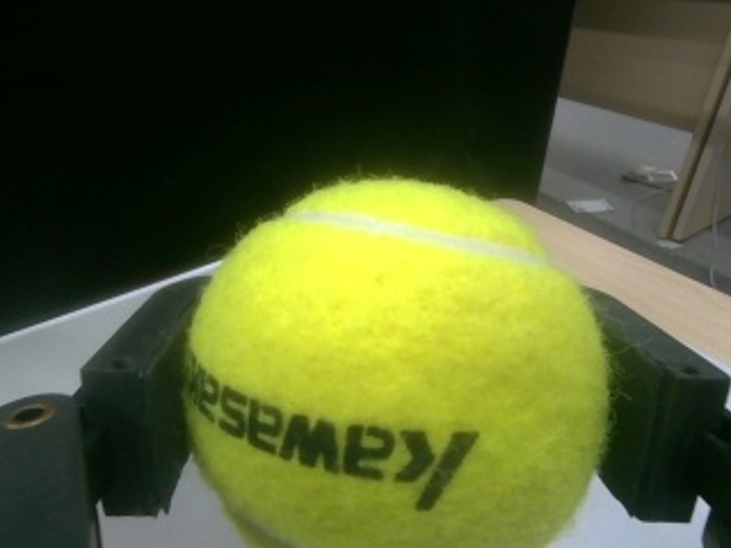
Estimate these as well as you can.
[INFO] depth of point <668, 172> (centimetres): 195.8
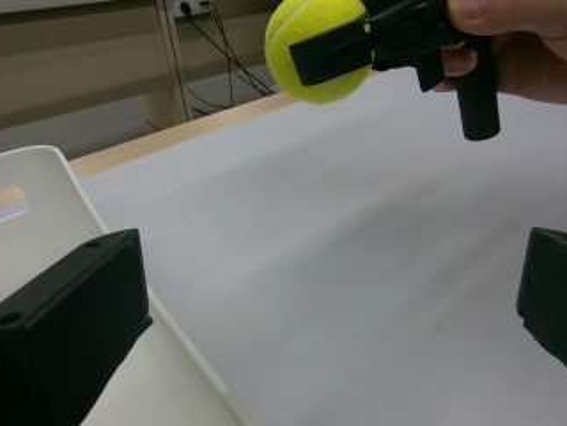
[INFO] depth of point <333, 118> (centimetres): 53.1
